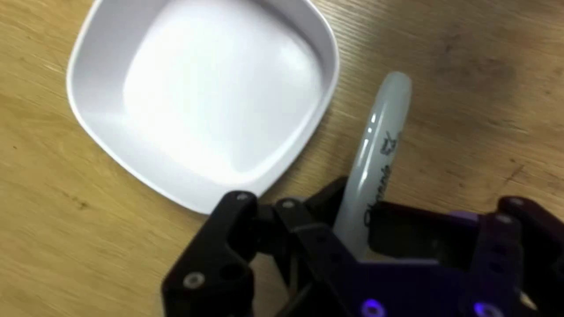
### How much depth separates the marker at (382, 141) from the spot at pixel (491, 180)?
0.120 m

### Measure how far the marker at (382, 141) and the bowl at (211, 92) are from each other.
0.180 m

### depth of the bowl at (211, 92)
0.285 m

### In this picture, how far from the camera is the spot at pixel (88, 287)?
0.321 m

